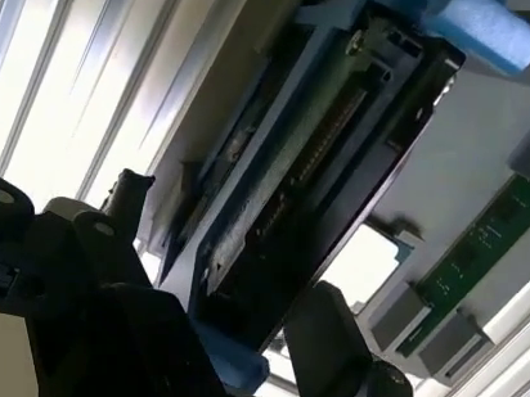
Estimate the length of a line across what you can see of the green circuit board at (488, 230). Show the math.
Physical size ≈ 2.1 cm
Edges: (477, 220), (508, 249)
Apparent size = √((508 − 477)² + (249 − 220)²) = 42 px
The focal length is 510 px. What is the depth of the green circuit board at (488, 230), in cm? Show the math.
Distance = focal length × physical size ÷ apparent size = 510 × 2.1 ÷ 42 = 25.5 cm
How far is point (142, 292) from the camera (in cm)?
9.3
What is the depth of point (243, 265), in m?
0.103
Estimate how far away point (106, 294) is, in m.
0.091
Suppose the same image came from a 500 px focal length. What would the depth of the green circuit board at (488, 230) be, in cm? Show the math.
Distance = focal length × physical size ÷ apparent size = 500 × 2.1 ÷ 42 = 25.0 cm
